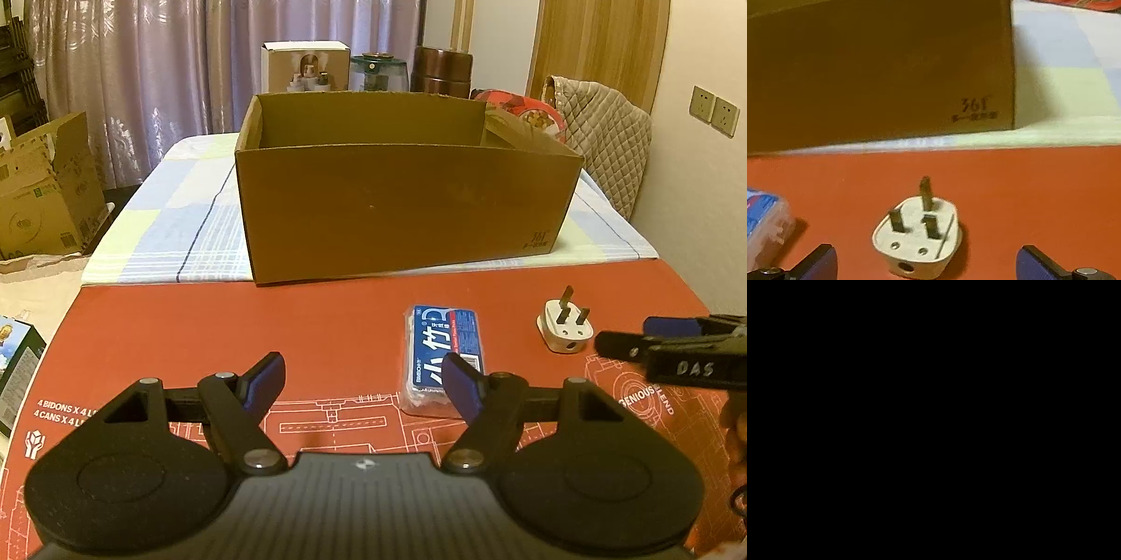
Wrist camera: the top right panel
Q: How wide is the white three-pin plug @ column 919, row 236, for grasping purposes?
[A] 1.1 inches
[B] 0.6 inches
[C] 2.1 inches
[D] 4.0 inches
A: [C]
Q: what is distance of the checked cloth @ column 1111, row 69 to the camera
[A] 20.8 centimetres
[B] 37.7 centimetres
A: [B]
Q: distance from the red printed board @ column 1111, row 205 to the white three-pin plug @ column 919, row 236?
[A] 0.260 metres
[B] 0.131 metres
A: [B]
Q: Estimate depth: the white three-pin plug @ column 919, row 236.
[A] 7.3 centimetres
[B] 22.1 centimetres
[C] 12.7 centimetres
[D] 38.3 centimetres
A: [B]
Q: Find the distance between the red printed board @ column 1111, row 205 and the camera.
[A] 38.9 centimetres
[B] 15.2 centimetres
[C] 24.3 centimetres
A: [C]
